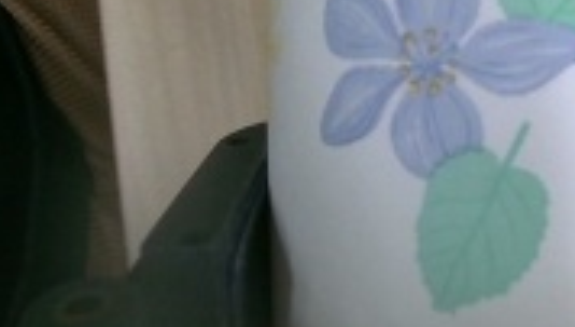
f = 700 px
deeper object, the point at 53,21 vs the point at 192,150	point at 53,21
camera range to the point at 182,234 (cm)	7
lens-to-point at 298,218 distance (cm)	7
